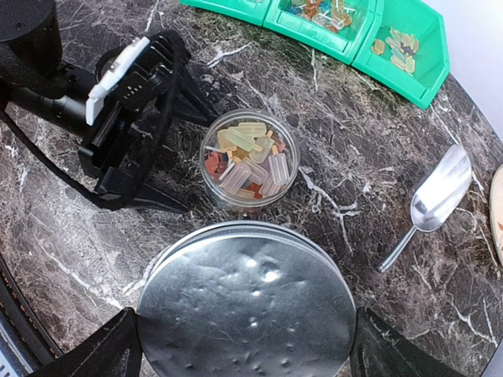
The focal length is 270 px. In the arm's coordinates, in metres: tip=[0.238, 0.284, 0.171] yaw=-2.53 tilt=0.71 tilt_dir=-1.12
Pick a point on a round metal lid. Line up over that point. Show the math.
Round metal lid: at (247, 302)
Where the gripper would land: (245, 325)
Gap right in the image ≈ -0.001 m
Gap up in the image ≈ 0.011 m
Image right, in the arm's axes = (cos(yaw), sin(yaw)) = (cos(-2.53), sin(-2.53)) = (-0.819, -0.574)
Image up, in the arm's axes = (-sin(yaw), cos(yaw)) = (0.574, -0.819)
Move = gap right · image right + gap up · image up = -0.001 · (-0.819, -0.574) + 0.011 · (0.574, -0.819) = (0.007, -0.008) m
New position = tip + move = (0.238, 0.284) + (0.007, -0.008) = (0.245, 0.276) m
Length of the move = √(0.007² + (-0.008)²) = 0.011 m
Lined up before the move (within 0.02 m)? 0.011 < 0.02, so yes
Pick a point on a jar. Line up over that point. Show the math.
Jar: at (250, 161)
Where the gripper would land: (245, 325)
Gap right in the image ≈ 0.021 m
Gap up in the image ≈ 0.108 m
Image right, in the arm's axes = (cos(yaw), sin(yaw)) = (cos(-2.53), sin(-2.53)) = (-0.819, -0.574)
Image up, in the arm's axes = (-sin(yaw), cos(yaw)) = (0.574, -0.819)
Move = gap right · image right + gap up · image up = 0.021 · (-0.819, -0.574) + 0.108 · (0.574, -0.819) = (0.045, -0.101) m
New position = tip + move = (0.238, 0.284) + (0.045, -0.101) = (0.283, 0.183) m
Length of the move = √(0.045² + (-0.101)²) = 0.111 m
Lined up before the move (within 0.02 m)? 0.111 ≥ 0.02, so no
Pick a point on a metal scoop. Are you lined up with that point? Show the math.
Metal scoop: at (435, 195)
Where the gripper would land: (245, 325)
Gap right in the image ≈ 0.228 m
Gap up in the image ≈ 0.080 m
Image right, in the arm's axes = (cos(yaw), sin(yaw)) = (cos(-2.53), sin(-2.53)) = (-0.819, -0.574)
Image up, in the arm's axes = (-sin(yaw), cos(yaw)) = (0.574, -0.819)
Move = gap right · image right + gap up · image up = 0.228 · (-0.819, -0.574) + 0.080 · (0.574, -0.819) = (-0.141, -0.196) m
New position = tip + move = (0.238, 0.284) + (-0.141, -0.196) = (0.097, 0.088) m
Length of the move = √((-0.141)² + (-0.196)²) = 0.241 m
Lined up (within 0.02 m)? 0.241 ≥ 0.02, so no
